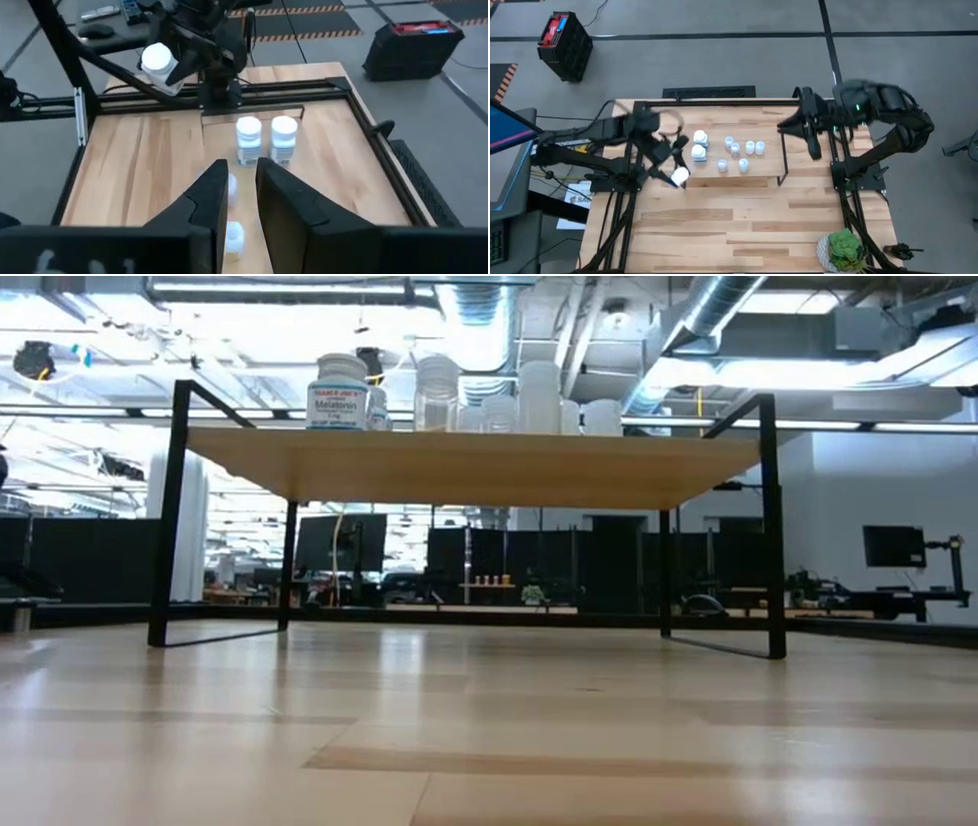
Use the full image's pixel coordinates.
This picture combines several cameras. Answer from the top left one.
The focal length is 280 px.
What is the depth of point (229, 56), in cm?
42.3
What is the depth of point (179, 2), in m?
0.374
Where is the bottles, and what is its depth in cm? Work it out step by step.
Location: (256, 139)
Edges: (236, 140), (261, 140)
Size in pixels = 261 − 236 = 25 px
True size ≈ 4.1 cm
Depth = focal length × true size ÷ size in pixels = 280 × 4.1 ÷ 25 = 45.9 cm
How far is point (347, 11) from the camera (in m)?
2.853
